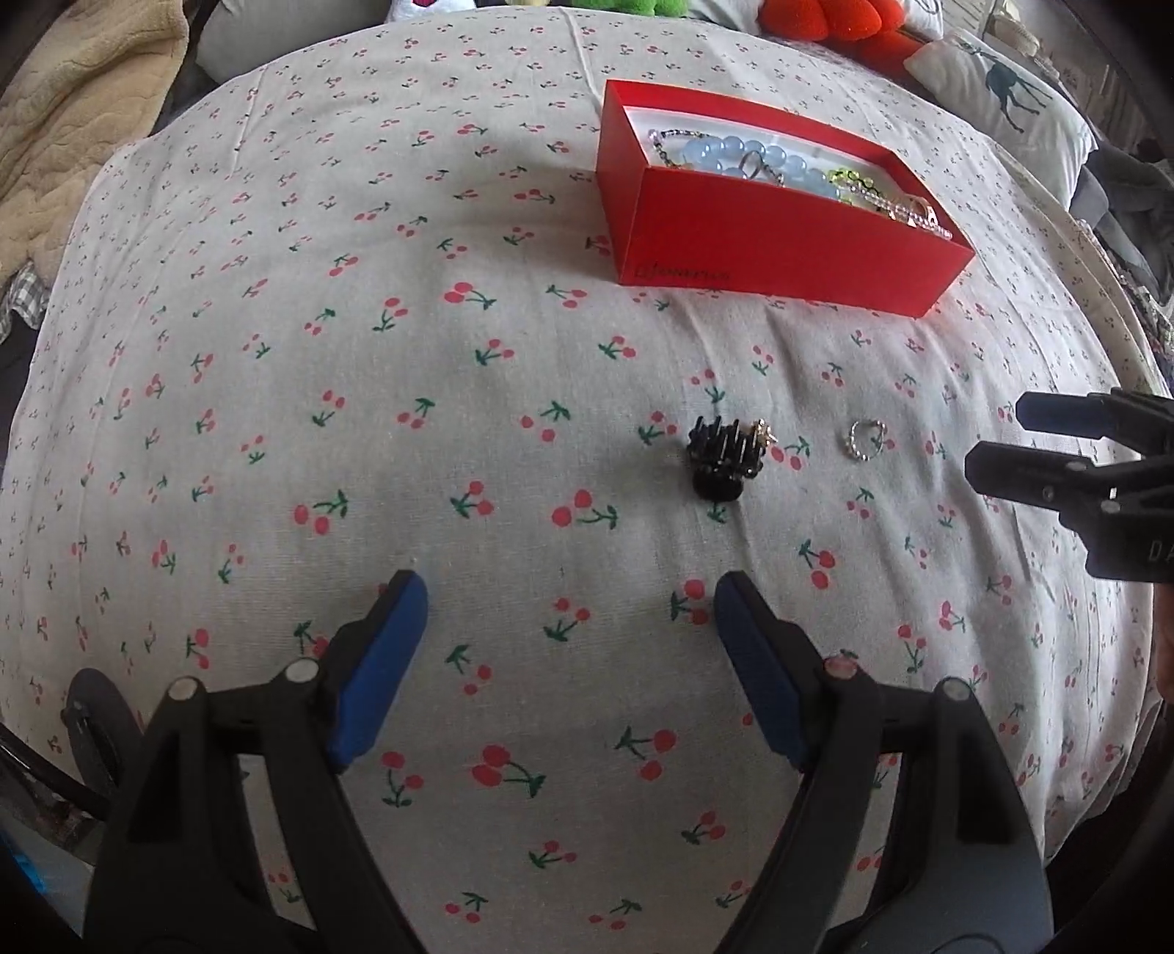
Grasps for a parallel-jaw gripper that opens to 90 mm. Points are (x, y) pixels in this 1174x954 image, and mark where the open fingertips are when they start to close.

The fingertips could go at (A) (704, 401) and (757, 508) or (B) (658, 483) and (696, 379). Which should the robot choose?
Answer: A

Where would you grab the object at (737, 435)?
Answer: [[700, 517], [734, 409]]

